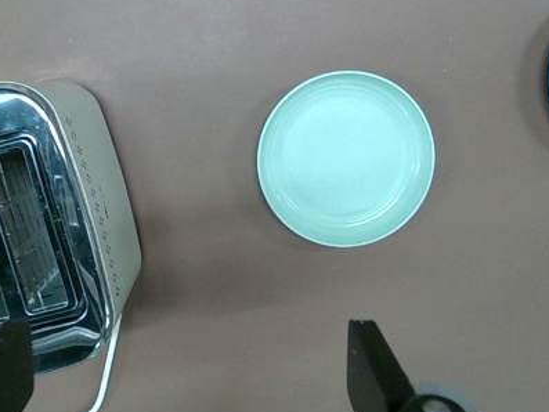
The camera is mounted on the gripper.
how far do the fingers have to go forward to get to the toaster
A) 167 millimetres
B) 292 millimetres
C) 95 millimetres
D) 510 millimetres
B
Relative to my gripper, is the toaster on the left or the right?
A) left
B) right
A
